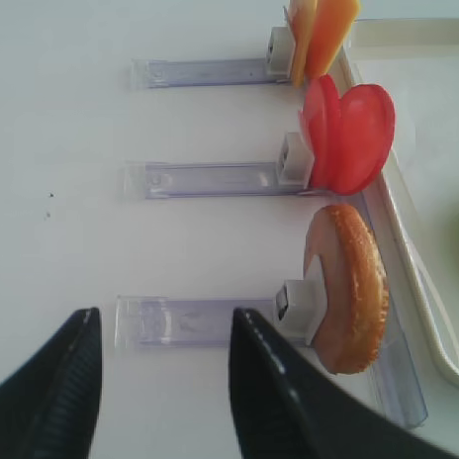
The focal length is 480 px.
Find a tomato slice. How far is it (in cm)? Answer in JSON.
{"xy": [366, 131], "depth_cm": 33.4}
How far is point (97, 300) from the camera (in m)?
0.342
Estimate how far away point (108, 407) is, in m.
0.300
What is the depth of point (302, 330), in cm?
30.5
